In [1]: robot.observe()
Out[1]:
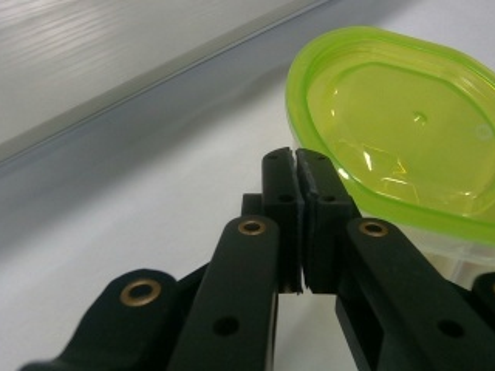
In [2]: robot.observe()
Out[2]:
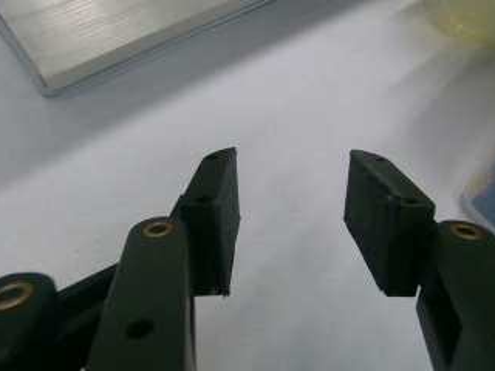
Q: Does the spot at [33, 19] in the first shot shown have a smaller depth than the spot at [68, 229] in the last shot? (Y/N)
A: N
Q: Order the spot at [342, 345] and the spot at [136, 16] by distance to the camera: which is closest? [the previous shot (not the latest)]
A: spot at [342, 345]
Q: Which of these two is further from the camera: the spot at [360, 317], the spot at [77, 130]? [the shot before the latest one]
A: spot at [77, 130]
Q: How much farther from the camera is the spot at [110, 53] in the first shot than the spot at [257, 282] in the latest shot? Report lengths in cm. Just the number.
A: 4.1
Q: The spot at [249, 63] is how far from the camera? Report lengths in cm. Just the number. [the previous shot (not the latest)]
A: 21.3
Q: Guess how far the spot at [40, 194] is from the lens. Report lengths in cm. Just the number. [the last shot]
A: 17.1
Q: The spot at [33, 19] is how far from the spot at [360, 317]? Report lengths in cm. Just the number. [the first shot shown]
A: 22.3
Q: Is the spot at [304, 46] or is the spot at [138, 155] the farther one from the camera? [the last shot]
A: spot at [304, 46]
